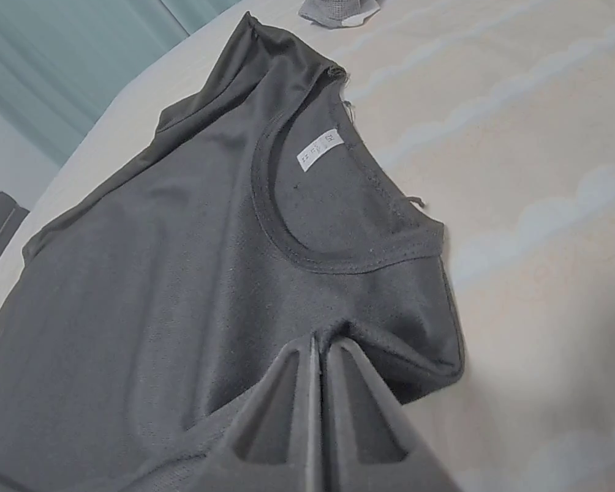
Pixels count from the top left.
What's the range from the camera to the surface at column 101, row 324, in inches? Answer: 8.8 inches.
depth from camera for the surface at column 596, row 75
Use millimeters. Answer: 110 millimeters.
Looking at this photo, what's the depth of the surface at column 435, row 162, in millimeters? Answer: 147 millimeters.
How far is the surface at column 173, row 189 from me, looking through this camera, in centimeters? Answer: 27.0 centimeters.
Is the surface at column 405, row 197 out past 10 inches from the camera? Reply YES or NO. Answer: NO.
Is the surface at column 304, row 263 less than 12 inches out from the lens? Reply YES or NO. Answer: YES.
